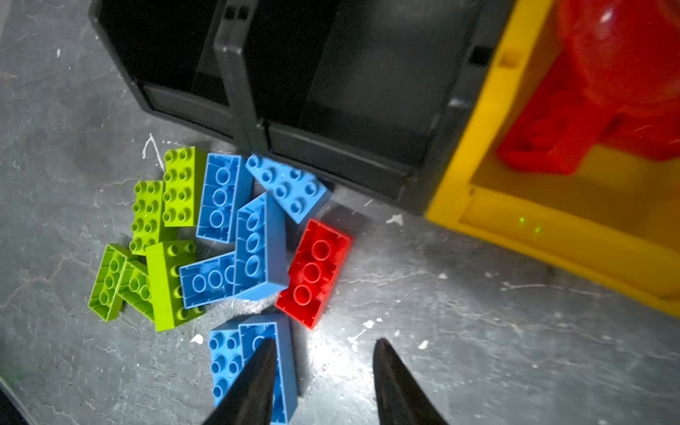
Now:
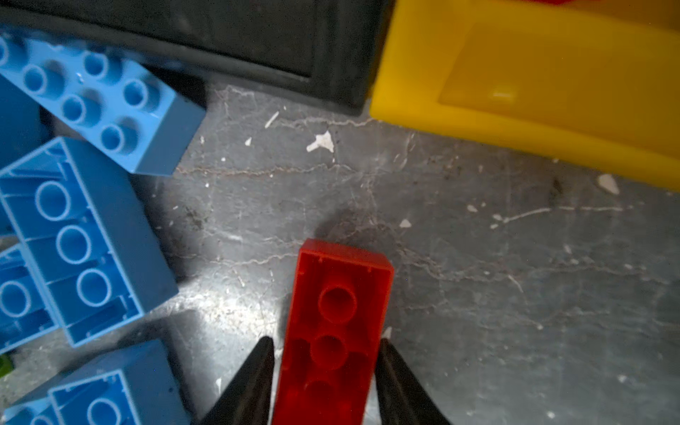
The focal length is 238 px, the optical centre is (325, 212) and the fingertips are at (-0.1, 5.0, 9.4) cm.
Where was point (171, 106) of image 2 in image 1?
[323, 195]
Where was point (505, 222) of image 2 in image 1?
[512, 288]
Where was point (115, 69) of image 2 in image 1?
[301, 176]
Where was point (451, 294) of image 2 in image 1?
[470, 328]
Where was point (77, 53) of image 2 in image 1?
[287, 168]
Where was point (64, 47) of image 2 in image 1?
[282, 165]
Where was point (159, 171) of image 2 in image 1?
[306, 222]
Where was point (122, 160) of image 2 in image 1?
[296, 217]
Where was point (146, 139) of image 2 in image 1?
[308, 208]
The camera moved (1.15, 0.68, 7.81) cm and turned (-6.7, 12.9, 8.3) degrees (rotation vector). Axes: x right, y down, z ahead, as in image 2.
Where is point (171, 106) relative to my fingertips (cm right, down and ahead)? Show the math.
Same point in image 1: (323, 195)
Lens distortion: small
With the camera's turn undone = (323, 195) rotated by (6.7, -12.9, -8.3) degrees = (263, 170)
Shift in x = 263 - 171 = 92 px
Pixels from centre = 263 - 325 = -62 px
Depth = (focal length · move right - pixels from centre · move ahead) / shift = (238 · 1.15 - (-62) · 7.81) / 92 = (273.7 - (-484.22)) / 92 = 757.92 / 92 = 8.2 cm
Right of the camera ≈ -5.3 cm
Down from the camera ≈ -3.4 cm
From the fingertips = (right, down, depth) - fingertips = (-5.3, -3.4, 8.2) - (-0.1, 5.0, 9.4) = (-5.2, -8.4, -1.2) cm
Would the fingertips close on that exact spot? no
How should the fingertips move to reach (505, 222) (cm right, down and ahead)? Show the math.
Same point in image 1: (512, 288)
Lens distortion: small
With the camera's turn undone = (512, 288) rotated by (6.7, -12.9, -8.3) degrees = (440, 231)
Shift in x = 440 - 505 = -65 px
Pixels from centre = 440 - 325 = 115 px
Depth = (focal length · move right - pixels from centre · move ahead) / shift = (238 · 1.15 - 115 · 7.81) / (-65) = (273.7 - 898.15) / (-65) = -624.45 / (-65) = 9.6 cm
Right of the camera = (x - centre x) · depth / focal length = (505 - 325) · 9.6 / 238 = 7.3 cm
Down from the camera = (y - centre y) · depth / focal length = (222 - 212) · 9.6 / 238 = 0.4 cm
From the fingertips = (right, down, depth) - fingertips = (7.3, 0.4, 9.6) - (-0.1, 5.0, 9.4) = (7.4, -4.6, 0.2) cm
Would the fingertips close on that exact spot? no
